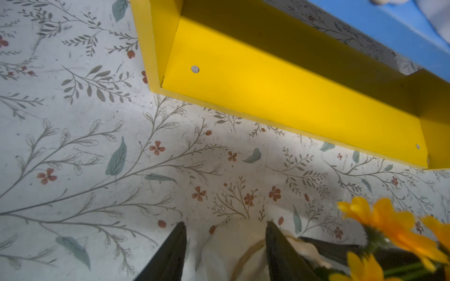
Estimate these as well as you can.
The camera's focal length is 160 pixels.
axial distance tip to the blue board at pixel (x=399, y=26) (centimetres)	3.8
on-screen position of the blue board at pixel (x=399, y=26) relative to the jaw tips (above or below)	above
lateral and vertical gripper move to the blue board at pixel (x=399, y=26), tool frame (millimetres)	right: 93 / up: 101
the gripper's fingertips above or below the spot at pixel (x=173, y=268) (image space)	above
